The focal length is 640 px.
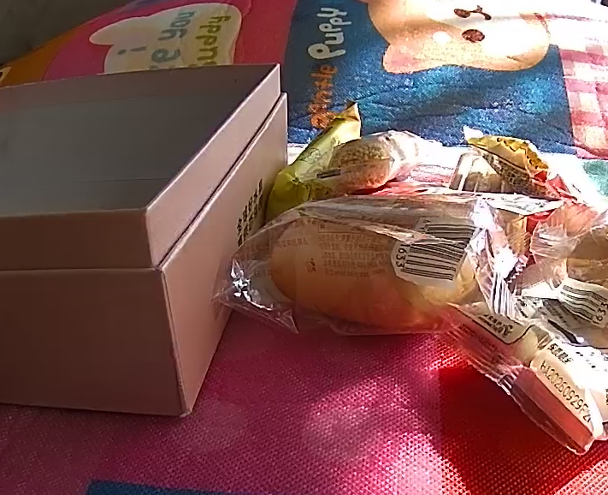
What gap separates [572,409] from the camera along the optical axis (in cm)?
15.5

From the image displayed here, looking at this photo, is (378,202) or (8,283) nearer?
(8,283)

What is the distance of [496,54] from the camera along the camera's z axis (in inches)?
17.23

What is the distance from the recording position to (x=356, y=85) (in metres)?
0.433

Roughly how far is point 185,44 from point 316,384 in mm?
349

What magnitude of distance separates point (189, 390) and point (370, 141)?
5.93 inches

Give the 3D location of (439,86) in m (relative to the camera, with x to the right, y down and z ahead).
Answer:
(0.090, -0.114, 0.427)

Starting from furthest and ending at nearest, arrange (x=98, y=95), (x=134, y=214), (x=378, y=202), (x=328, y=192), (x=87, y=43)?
(x=87, y=43)
(x=98, y=95)
(x=328, y=192)
(x=378, y=202)
(x=134, y=214)

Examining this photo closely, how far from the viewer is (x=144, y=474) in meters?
0.168

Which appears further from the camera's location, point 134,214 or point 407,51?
point 407,51

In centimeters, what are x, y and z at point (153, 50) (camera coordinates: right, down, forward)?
(-11.6, -15.5, 47.2)

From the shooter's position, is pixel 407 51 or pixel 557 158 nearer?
pixel 557 158

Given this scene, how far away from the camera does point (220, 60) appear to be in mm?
457

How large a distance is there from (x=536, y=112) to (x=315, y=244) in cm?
27.1

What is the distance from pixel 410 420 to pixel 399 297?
3.8 cm

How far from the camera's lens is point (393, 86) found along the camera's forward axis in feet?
1.410

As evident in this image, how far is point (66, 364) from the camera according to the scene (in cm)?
17.9

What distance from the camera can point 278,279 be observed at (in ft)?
0.689

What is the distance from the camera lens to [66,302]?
0.168 metres

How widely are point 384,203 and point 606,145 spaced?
0.254 m

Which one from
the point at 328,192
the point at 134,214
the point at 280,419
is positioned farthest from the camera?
the point at 328,192

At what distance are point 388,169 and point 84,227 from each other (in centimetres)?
15.7

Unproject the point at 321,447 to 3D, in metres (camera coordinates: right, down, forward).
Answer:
(0.005, 0.056, 0.175)
